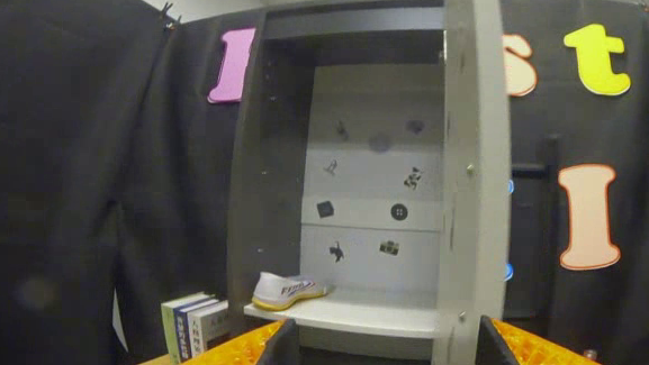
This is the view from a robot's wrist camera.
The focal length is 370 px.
The range from the camera to the shoe cabinet at (352, 188) is 0.835 metres.
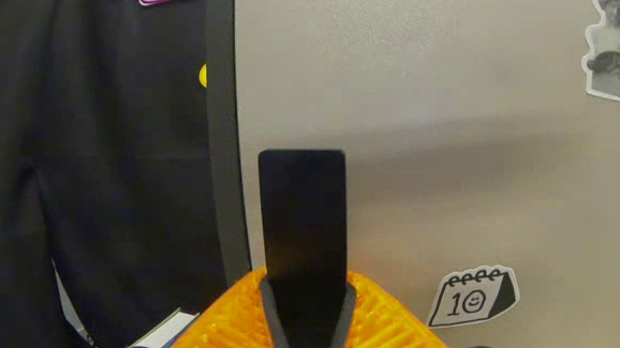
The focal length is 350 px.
The range from the camera to the calendar at (473, 297) is 0.148 metres.
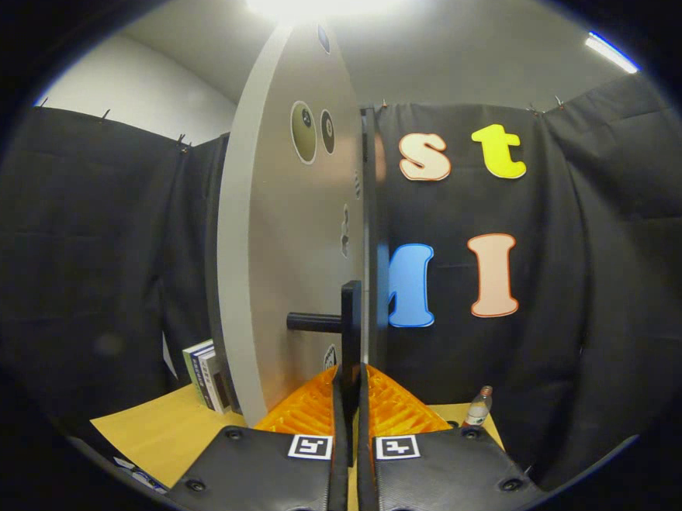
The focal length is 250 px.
The range from the camera to the spot at pixel (231, 160) is 0.092 metres.
